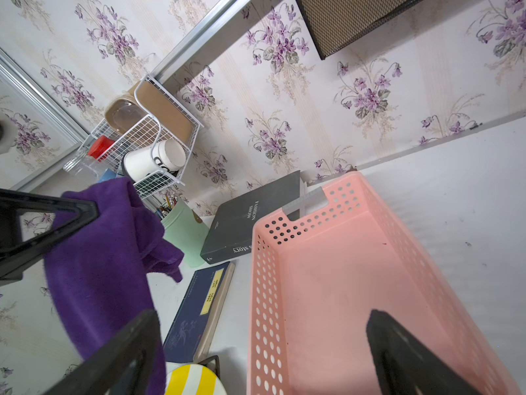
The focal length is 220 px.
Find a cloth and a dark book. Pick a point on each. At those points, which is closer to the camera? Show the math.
Cloth: at (98, 265), depth ≈ 19.6 cm
Dark book: at (227, 240), depth ≈ 52.6 cm
Comparison: 19.6 < 52.6
Closer: cloth
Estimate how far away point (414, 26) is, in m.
0.376
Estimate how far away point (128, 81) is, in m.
0.571
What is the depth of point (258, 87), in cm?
50.2
